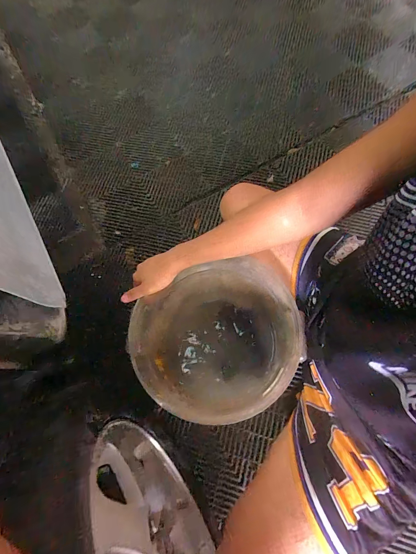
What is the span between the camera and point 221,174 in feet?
3.16

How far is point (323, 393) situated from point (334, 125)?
2.913 ft

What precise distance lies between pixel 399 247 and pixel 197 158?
83.5cm

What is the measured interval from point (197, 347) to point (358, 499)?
0.41 metres

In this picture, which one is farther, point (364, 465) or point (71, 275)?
point (71, 275)

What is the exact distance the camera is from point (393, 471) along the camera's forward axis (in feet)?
1.27

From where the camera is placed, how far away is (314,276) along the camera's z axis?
1.737ft

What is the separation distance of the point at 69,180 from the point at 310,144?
85.6 cm

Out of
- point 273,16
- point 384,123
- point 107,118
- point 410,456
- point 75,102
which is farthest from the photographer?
point 107,118

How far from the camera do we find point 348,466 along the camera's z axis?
1.353 feet

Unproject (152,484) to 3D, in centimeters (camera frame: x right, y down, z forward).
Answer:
(-9.5, 35.4, 47.7)

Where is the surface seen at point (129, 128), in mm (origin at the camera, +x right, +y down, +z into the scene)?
(-304, -575, 1085)

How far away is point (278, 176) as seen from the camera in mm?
978

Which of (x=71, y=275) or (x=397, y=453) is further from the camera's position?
(x=71, y=275)

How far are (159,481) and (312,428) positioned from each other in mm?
278

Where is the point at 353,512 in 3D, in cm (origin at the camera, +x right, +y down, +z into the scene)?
(19.9, 32.5, 38.5)

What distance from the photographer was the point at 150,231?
950 mm

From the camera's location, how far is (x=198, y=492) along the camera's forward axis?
0.66m

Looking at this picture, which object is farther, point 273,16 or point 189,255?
point 273,16

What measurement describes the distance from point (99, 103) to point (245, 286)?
0.78 m

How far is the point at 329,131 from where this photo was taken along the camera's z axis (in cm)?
95.5

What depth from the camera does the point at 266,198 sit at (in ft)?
1.38

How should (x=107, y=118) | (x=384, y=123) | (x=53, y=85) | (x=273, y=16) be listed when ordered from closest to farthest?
(x=384, y=123)
(x=273, y=16)
(x=53, y=85)
(x=107, y=118)
